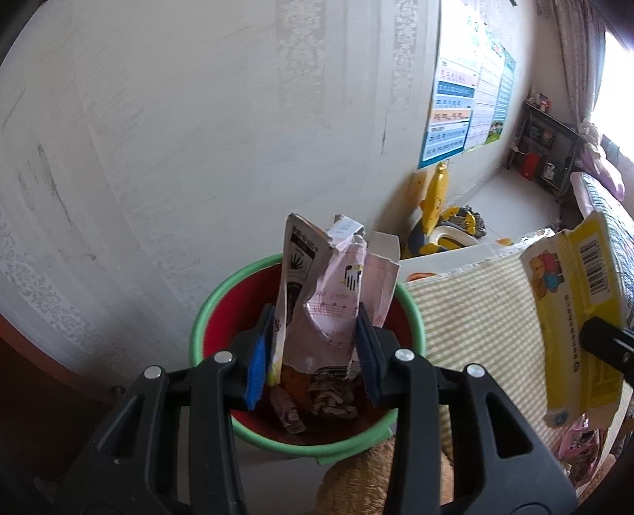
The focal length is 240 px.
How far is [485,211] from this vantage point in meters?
1.22

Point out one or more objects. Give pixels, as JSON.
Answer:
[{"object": "yellow box", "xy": [575, 309]}]

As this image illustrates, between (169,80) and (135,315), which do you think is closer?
(169,80)

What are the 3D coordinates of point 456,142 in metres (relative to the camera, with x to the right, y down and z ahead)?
(0.535, -0.402, 0.748)

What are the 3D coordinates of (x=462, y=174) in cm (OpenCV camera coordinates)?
(70.4, -35.4, 97.5)

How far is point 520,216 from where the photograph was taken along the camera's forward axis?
47.78 inches

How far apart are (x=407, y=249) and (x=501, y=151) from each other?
4.813 ft

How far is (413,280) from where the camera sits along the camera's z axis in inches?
12.37

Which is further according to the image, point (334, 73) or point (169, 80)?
point (334, 73)

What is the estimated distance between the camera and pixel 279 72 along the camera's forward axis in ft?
0.88

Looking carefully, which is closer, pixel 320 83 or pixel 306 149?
pixel 320 83

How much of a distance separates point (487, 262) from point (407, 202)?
444 mm

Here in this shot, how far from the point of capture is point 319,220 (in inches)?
20.36

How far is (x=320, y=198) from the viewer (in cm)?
48.0

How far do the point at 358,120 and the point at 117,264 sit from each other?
1.578ft

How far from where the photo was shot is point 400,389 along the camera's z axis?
6.4 cm

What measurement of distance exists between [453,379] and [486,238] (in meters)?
1.31

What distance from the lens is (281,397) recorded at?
0.30m
